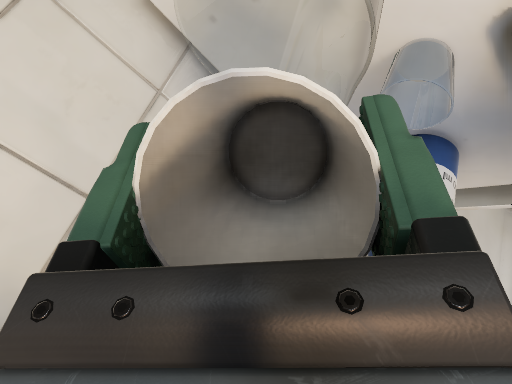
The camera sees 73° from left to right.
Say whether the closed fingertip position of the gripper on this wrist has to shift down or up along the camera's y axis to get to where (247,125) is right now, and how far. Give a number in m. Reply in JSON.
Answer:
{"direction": "up", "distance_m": 0.021}

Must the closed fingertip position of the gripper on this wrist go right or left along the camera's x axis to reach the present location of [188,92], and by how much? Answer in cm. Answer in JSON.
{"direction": "left", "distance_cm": 2.1}

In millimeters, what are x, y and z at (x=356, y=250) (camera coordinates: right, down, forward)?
(29, 17, 101)

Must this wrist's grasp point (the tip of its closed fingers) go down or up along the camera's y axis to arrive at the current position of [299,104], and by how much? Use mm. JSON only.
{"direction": "up", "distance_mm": 30}

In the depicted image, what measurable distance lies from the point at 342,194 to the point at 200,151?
0.207 ft

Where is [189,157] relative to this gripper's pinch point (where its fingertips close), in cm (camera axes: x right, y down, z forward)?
(-2.9, 0.2, 0.8)

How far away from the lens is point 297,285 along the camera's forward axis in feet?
0.211

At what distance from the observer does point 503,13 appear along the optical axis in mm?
278

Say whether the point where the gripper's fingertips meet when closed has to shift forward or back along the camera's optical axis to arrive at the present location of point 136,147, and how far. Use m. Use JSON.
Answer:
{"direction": "back", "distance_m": 0.018}

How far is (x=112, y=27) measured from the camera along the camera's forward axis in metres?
0.387

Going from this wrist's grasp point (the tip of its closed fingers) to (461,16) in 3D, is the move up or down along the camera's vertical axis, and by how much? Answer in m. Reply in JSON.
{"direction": "up", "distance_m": 0.133}

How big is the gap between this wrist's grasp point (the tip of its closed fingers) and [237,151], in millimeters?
66

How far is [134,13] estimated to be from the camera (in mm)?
406

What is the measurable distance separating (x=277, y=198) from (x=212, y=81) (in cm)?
11.5

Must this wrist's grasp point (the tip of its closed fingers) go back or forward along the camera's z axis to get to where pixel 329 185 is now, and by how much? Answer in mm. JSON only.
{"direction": "forward", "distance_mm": 37}

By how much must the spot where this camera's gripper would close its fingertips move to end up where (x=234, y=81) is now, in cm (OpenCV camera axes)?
(-0.9, -1.6, -3.2)

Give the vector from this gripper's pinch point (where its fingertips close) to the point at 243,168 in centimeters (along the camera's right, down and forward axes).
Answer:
(-1.0, 0.2, 6.6)

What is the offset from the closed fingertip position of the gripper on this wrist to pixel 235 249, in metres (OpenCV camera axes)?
(-0.011, 0.039, 0.008)

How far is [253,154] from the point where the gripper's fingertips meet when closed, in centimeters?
6.4

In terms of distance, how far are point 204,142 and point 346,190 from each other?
64mm
